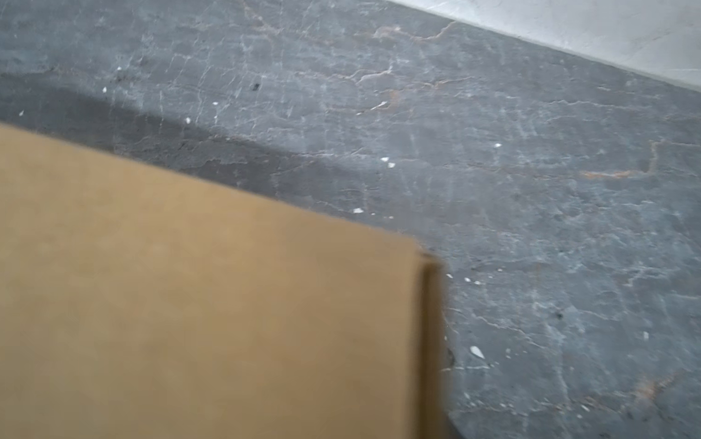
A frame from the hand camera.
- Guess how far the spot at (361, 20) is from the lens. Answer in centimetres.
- 34.1 cm.
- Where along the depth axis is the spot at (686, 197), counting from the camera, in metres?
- It's about 0.302 m away.
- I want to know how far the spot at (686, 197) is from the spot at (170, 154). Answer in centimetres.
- Best guess: 45.7 cm.
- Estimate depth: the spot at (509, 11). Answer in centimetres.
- Roughly 38.2 cm.
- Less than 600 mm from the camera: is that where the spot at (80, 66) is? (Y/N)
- Y.
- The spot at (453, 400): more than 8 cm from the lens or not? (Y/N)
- Y.
